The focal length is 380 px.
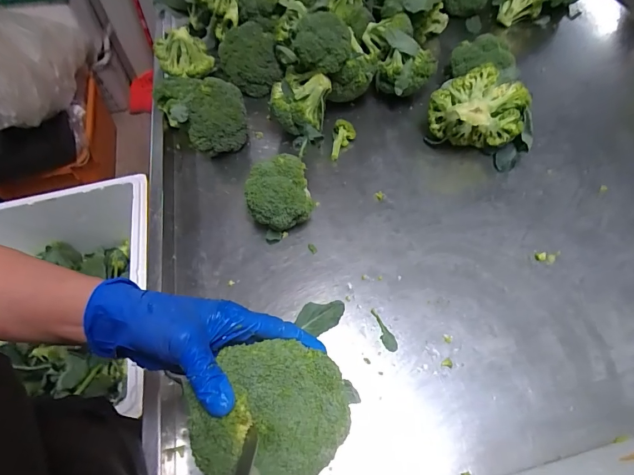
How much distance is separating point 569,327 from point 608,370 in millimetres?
62

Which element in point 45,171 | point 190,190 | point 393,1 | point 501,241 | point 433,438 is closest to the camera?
point 433,438

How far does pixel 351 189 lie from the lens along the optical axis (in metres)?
0.648

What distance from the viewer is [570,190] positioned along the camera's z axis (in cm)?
62.4

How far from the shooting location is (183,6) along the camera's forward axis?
0.863 metres

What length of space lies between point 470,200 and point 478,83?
0.191 metres

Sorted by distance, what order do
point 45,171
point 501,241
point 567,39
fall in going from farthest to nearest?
1. point 45,171
2. point 567,39
3. point 501,241

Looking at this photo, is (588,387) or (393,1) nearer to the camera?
(588,387)

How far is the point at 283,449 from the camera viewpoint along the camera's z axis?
242 millimetres

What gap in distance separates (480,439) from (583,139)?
1.877 feet

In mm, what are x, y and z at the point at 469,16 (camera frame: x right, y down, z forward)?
(347, -505, 899)

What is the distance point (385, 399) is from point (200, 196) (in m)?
0.426

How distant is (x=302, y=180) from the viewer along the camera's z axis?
1.764 feet

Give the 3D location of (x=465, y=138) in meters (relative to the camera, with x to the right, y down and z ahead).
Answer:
(0.256, -0.171, 0.673)

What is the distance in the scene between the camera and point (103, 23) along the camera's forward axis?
66.86 inches

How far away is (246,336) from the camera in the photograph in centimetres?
29.4

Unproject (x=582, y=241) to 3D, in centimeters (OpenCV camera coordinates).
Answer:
(38.9, 0.7, 57.3)

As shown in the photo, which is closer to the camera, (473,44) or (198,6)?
(473,44)

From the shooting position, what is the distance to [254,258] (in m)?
0.568

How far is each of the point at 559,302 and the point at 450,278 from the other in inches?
5.80

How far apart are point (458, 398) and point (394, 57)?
0.569m

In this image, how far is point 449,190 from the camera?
0.642 meters

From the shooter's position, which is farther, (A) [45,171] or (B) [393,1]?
(A) [45,171]
